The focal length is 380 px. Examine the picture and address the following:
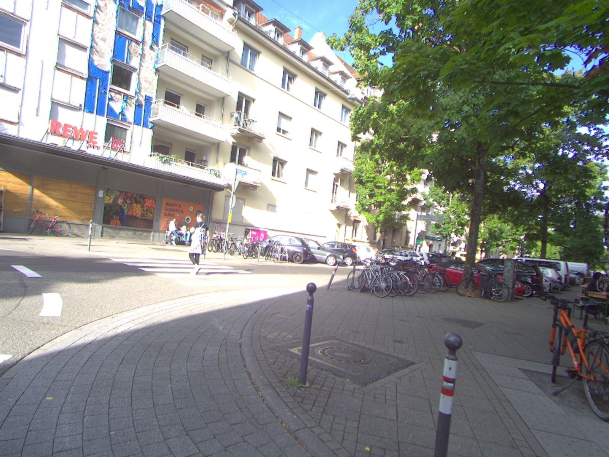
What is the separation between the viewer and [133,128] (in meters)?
19.4

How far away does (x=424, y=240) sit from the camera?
51326 mm

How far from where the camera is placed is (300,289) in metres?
10.9

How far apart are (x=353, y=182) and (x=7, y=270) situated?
3121 centimetres

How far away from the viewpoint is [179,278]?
9.72 meters

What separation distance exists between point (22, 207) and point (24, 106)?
4.11 metres

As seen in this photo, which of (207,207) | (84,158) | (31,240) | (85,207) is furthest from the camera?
(207,207)

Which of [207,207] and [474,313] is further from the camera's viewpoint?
[207,207]

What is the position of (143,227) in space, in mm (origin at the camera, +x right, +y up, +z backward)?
(-8708, 47, -20035)

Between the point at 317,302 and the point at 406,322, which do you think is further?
the point at 317,302

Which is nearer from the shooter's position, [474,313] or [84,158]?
[474,313]

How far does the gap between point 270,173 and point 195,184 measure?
26.2 feet

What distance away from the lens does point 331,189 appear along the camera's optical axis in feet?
110

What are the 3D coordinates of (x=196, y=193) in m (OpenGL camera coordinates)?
(-6.51, 2.02, -22.55)

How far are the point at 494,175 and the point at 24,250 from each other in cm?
1698

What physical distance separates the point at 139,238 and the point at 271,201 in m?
10.4

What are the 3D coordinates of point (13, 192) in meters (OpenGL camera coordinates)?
(-12.23, 1.43, -15.52)

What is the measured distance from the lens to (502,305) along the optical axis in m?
12.0

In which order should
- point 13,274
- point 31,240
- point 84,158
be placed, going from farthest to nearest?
point 84,158, point 31,240, point 13,274

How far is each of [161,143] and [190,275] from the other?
14120mm

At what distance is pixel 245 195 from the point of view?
1014 inches

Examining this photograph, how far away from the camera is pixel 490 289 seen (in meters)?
13.0

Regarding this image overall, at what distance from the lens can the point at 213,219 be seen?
23726 millimetres
